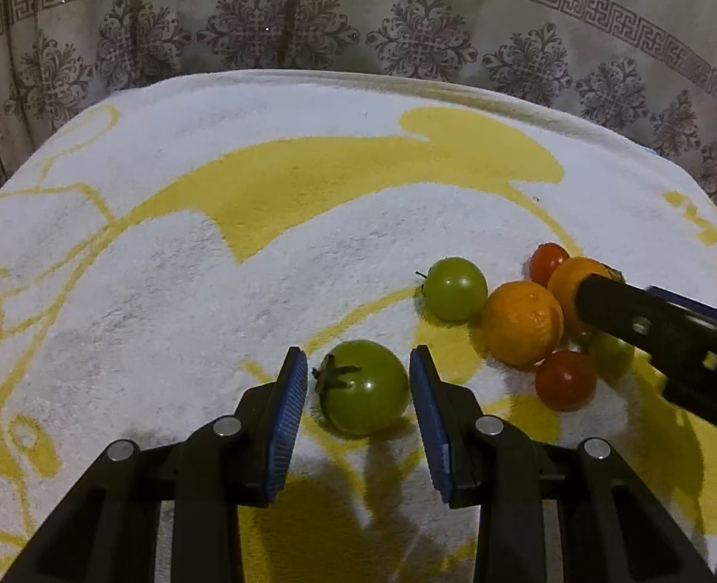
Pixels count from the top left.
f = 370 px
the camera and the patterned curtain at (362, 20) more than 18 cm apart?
yep
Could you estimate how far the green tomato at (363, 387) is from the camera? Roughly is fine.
11 cm
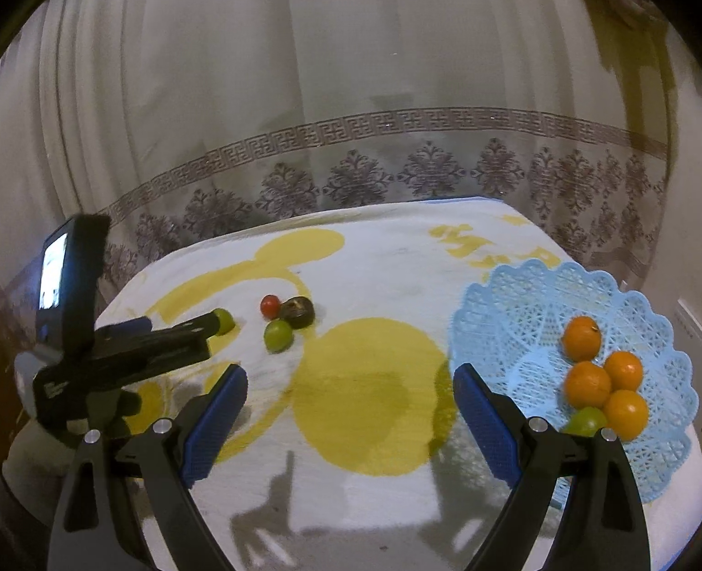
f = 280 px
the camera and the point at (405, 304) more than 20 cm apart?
yep
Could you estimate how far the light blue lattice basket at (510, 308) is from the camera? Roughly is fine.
21 cm
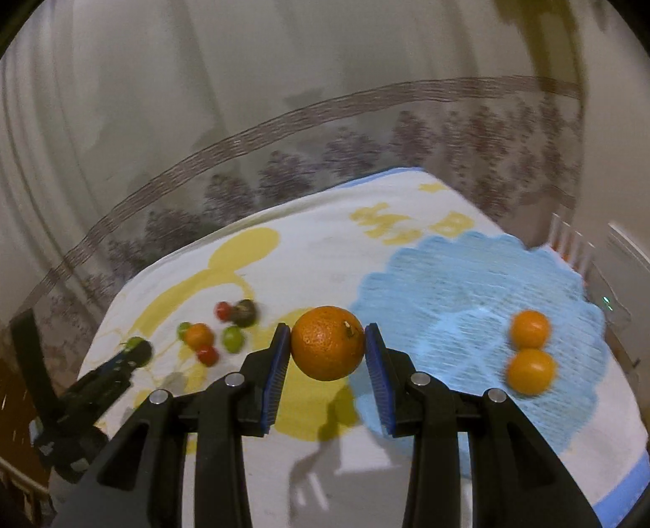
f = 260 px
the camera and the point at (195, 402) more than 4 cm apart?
yep
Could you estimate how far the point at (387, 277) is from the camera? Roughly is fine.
23 cm
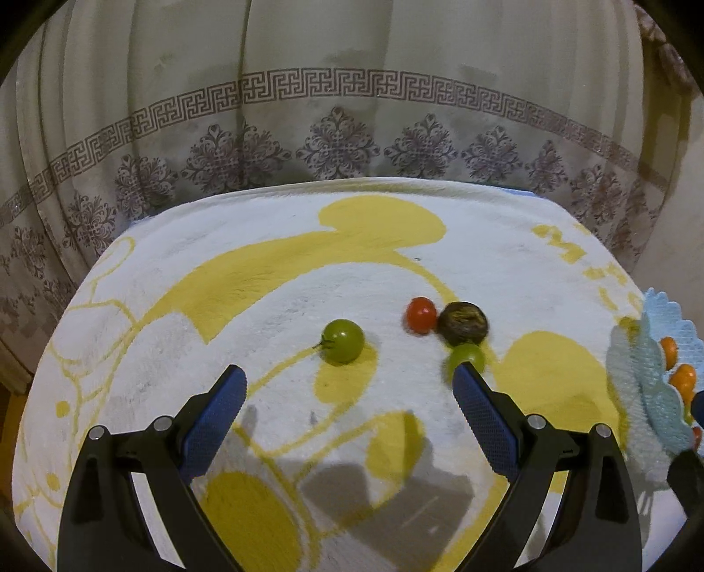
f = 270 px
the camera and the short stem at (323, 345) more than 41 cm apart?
nope
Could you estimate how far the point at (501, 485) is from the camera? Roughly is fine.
12 cm
